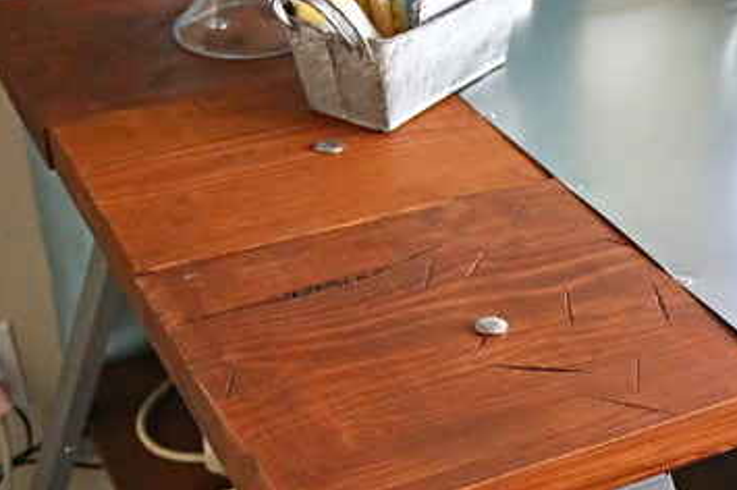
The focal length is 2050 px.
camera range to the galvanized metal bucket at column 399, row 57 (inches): 56.3
